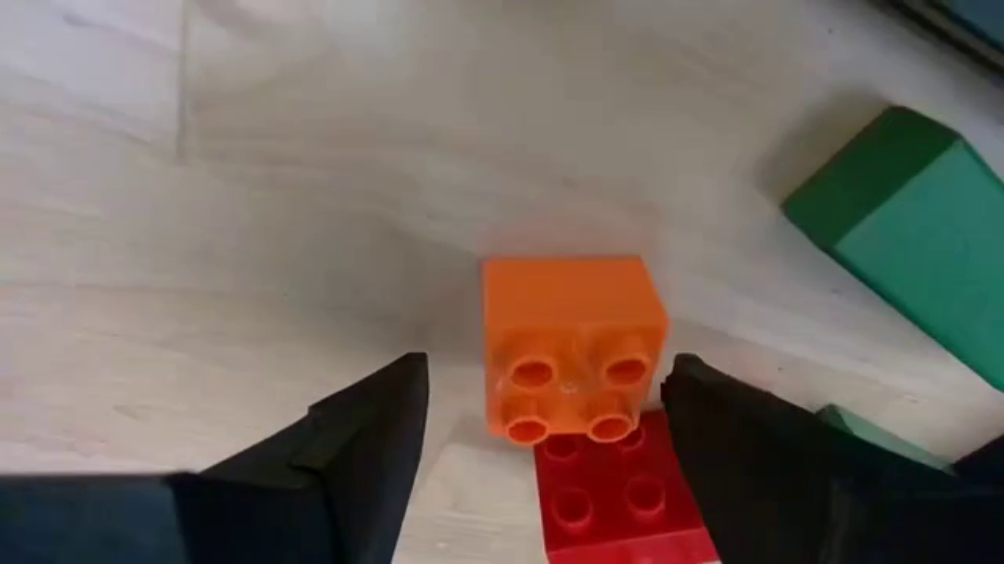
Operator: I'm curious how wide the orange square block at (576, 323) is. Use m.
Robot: To grasp the orange square block at (576, 323), the gripper must open about 0.031 m.
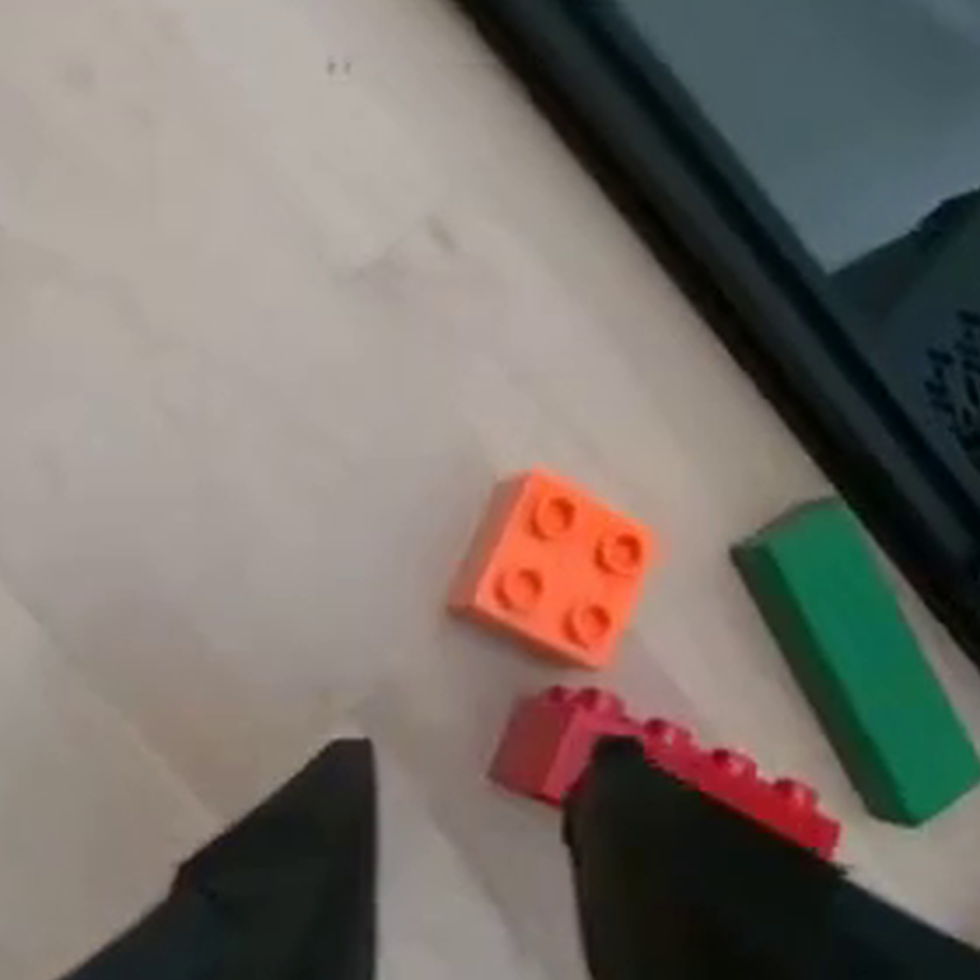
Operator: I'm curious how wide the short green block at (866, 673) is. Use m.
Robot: To grasp the short green block at (866, 673), the gripper must open about 0.027 m.
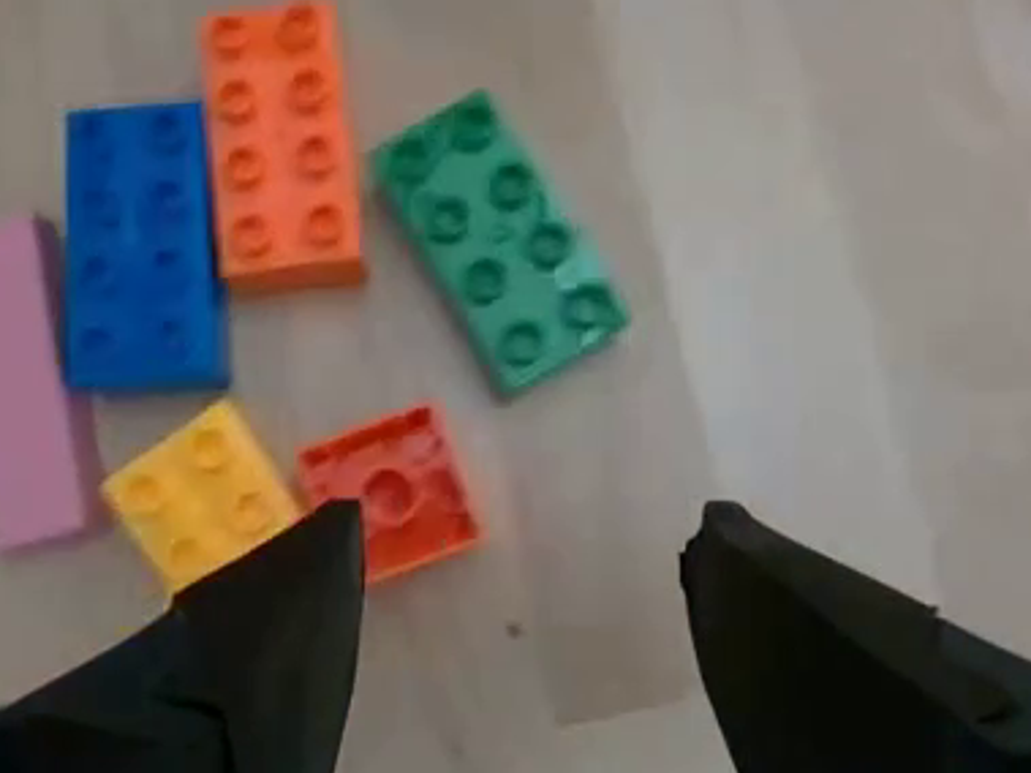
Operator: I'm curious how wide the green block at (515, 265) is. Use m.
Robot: To grasp the green block at (515, 265), the gripper must open about 0.033 m.
